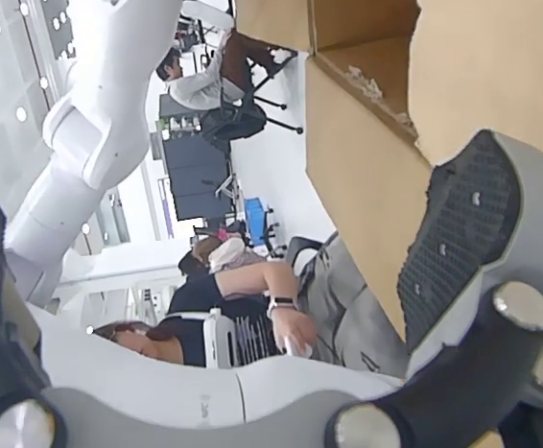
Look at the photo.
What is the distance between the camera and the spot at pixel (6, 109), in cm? 589 cm
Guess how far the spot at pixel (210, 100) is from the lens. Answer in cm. 314 cm
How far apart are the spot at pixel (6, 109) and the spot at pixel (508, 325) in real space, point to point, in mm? 7128 mm
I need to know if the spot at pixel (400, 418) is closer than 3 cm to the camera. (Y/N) N
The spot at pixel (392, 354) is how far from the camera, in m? 1.02 m
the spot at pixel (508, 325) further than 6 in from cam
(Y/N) N
